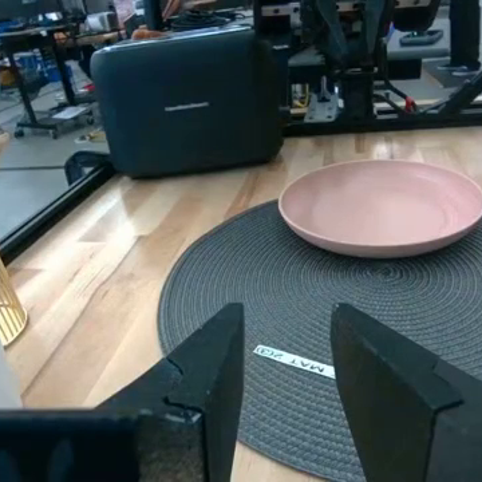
Prompt: Advance the TCP 0.1 m along its approach direction: would it remain short of the pink plate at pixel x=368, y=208? (yes/no)
Response: Yes

Prompt: How far left or right should I steer the arm to line up with the pink plate? Answer in a sentence.
Response: The TCP must translate sideways to align with the pink plate, by 0.114 m to the right.

